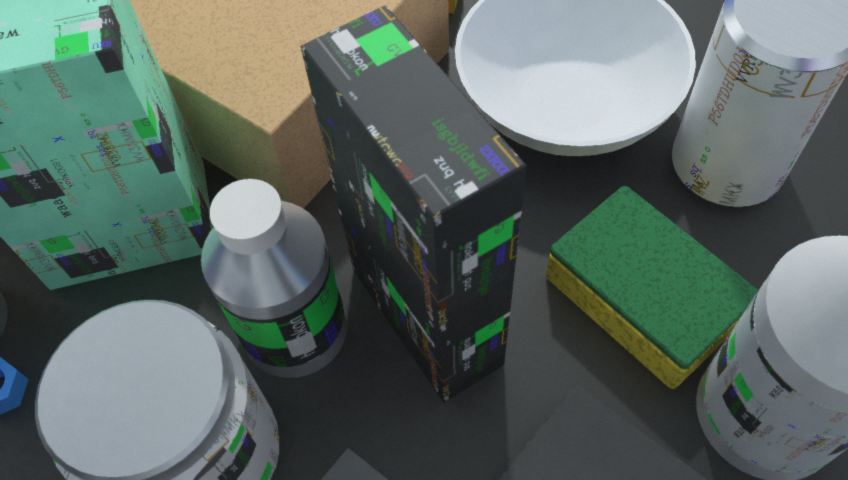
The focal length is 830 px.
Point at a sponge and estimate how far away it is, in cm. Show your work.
Position in the image: (649, 285)
Edge pixels: (605, 330), (689, 235)
Apparent size = sqrt((689 - 605)^2 + (330 - 235)^2) = 127 px
True size: about 6.6 cm
Depth = focal length * true size / apparent size = 830 * 6.6 / 127 = 43.1 cm
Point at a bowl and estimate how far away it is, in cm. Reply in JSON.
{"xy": [575, 70], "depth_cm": 53.5}
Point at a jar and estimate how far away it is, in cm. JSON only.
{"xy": [153, 400], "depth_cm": 33.2}
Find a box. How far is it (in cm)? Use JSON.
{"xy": [419, 196], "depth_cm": 27.9}
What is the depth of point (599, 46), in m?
0.538
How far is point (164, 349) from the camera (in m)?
0.343
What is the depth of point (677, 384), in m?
0.421
